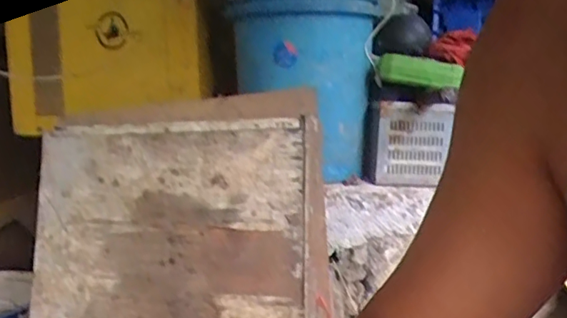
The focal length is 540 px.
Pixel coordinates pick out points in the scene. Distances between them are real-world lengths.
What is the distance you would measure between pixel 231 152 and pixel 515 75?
661 mm

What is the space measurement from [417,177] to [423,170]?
0.65 inches

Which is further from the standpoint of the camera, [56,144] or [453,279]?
[56,144]

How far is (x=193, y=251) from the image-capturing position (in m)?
0.86

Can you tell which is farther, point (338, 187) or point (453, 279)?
point (338, 187)

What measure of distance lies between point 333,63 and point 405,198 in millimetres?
284

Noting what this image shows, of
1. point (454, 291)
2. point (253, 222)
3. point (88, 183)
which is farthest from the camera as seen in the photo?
point (88, 183)

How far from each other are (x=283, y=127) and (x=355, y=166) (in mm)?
248

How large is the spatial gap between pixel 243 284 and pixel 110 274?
0.763 ft

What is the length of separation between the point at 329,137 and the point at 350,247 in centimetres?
20.5

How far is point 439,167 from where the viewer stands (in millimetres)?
1026

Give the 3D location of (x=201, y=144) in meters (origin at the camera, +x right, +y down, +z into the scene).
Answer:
(-0.134, -0.024, 0.887)

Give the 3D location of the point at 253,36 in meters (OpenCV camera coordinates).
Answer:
(-0.056, -0.233, 1.022)

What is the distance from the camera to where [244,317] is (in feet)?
2.71

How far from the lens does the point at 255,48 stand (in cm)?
100.9

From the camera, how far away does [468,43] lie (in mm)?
1139

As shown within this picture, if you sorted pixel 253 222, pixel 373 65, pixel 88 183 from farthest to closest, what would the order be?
pixel 373 65 → pixel 88 183 → pixel 253 222

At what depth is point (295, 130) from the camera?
85.1 cm

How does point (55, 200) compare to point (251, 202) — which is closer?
point (251, 202)

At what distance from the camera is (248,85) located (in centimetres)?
101.5

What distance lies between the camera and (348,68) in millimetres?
1017

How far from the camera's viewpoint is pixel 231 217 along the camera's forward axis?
0.85 meters

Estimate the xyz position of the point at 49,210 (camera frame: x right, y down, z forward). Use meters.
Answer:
(-0.416, 0.092, 0.959)
